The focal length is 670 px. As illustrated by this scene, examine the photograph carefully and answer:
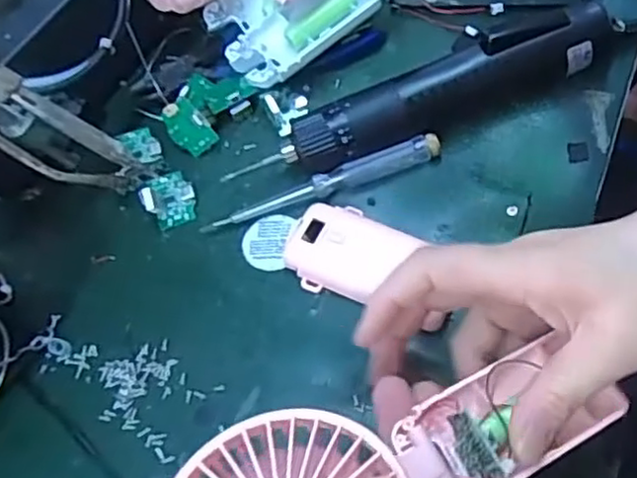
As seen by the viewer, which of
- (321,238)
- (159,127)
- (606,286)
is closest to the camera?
(606,286)

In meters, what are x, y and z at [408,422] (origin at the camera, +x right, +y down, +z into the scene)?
(0.037, 0.073, 0.268)

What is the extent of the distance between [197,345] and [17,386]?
0.300 ft

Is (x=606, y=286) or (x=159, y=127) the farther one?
(x=159, y=127)

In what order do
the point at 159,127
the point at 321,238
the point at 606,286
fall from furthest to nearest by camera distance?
the point at 159,127 → the point at 321,238 → the point at 606,286

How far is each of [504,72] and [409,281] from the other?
16.9 centimetres

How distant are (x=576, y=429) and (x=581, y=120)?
0.648 feet

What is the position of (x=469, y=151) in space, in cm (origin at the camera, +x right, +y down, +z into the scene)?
(9.1, -5.2, 39.0)

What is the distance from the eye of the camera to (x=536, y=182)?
0.37m

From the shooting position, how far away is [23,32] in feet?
1.26

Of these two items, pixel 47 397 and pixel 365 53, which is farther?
pixel 365 53

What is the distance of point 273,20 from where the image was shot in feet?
1.39

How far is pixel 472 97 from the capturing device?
0.38 meters

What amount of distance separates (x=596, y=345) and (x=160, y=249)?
0.811 feet

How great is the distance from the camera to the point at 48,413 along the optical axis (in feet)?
1.24

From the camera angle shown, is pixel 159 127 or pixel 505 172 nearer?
pixel 505 172

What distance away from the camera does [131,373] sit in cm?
37.5

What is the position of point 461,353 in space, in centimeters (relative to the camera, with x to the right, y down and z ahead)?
(6.6, 5.2, 30.3)

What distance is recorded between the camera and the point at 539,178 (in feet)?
1.23

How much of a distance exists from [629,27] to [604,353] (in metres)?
0.24

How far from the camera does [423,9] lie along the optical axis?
0.43 m

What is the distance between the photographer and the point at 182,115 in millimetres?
413

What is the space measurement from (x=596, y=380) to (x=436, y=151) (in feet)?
0.59
